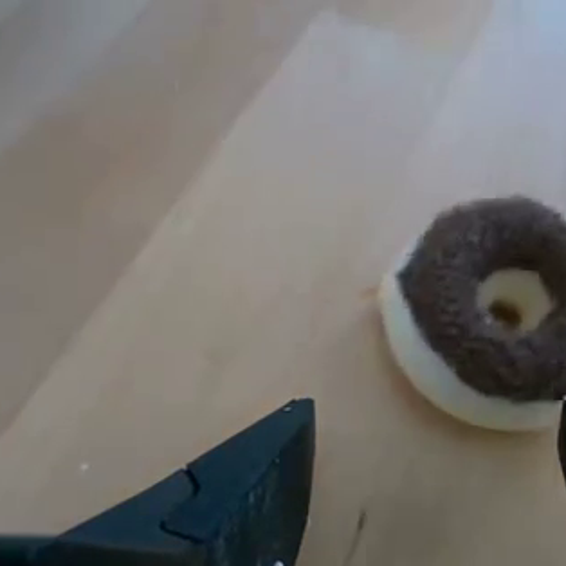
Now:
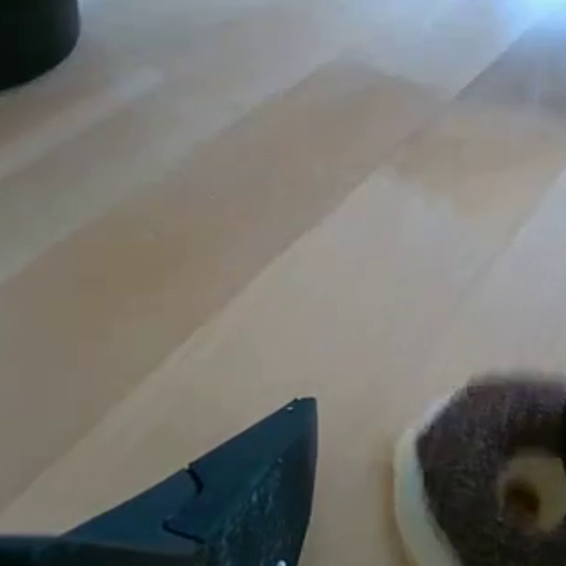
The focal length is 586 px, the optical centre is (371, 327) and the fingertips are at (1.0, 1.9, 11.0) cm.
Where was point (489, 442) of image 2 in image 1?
[466, 265]
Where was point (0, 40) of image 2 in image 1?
out of view
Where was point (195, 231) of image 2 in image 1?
[150, 106]
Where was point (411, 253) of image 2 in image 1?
[368, 92]
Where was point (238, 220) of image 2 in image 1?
[191, 88]
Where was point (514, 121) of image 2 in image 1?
out of view
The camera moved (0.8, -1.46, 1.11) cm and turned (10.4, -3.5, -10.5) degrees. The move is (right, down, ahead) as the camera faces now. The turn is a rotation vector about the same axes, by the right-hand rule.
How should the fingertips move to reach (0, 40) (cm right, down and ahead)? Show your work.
Match in image 1: out of view, so can't triangulate
Estimated depth ≈ 18.2 cm
Right of the camera ≈ -11.7 cm
Down from the camera ≈ -9.0 cm
Offset = (right, down, depth) − fingertips = (-11.7, -9.0, 18.2) − (1.0, 1.9, 11.0) = (-12.7, -10.9, 7.2) cm
Would the fingertips close on that exact spot? no
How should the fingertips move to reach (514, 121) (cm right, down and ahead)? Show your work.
Match in image 1: out of view, so can't triangulate
Estimated depth ≈ 21.9 cm
Right of the camera = (x − centre x) × depth ÷ focal length = (514 − 371) × 21.9 ÷ 586 = 5.3 cm
Down from the camera = (y − centre y) × depth ÷ focal length = (121 − 327) × 21.9 ÷ 586 = -7.7 cm
Offset = (right, down, depth) − fingertips = (5.3, -7.7, 21.9) − (1.0, 1.9, 11.0) = (4.3, -9.6, 10.9) cm
Would the fingertips close on that exact spot? no
